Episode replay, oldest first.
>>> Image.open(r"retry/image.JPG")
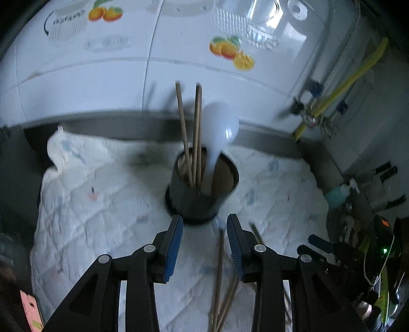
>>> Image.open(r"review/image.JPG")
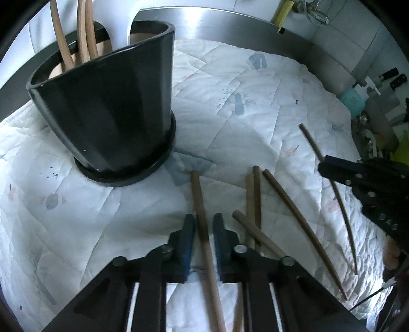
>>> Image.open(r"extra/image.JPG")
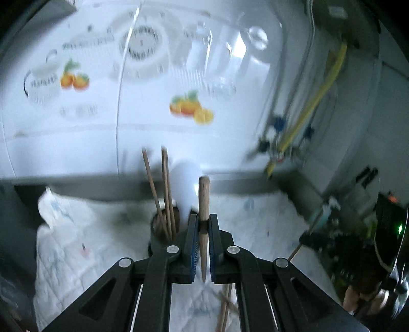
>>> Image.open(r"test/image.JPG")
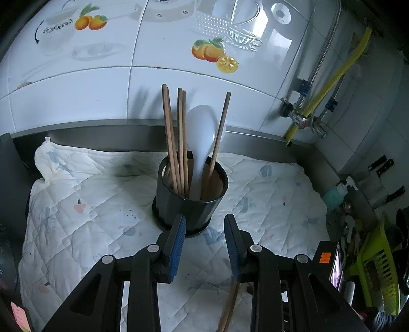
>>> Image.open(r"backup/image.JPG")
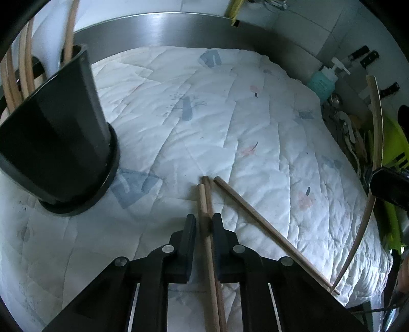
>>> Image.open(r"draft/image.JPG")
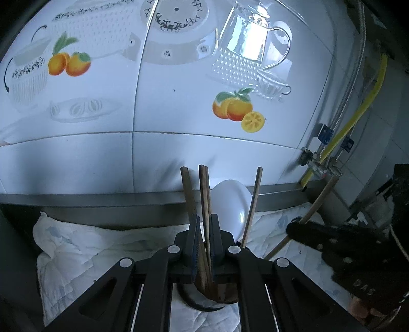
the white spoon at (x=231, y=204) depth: 22.0 centimeters
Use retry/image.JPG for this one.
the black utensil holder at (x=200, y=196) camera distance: 21.5 centimeters
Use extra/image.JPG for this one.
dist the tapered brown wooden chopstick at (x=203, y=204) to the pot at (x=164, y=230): 18.6 centimeters
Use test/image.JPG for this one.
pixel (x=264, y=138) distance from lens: 39.3 centimeters
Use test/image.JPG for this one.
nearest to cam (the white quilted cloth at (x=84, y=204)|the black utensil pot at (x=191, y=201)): the black utensil pot
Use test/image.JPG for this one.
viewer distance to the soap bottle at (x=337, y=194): 38.6 centimeters
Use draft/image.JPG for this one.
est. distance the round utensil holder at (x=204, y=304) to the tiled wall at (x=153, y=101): 29.1 centimeters
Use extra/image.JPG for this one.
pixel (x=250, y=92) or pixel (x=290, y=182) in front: pixel (x=250, y=92)
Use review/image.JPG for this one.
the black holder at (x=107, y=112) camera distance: 6.3 centimeters
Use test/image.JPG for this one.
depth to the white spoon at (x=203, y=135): 25.0 centimeters
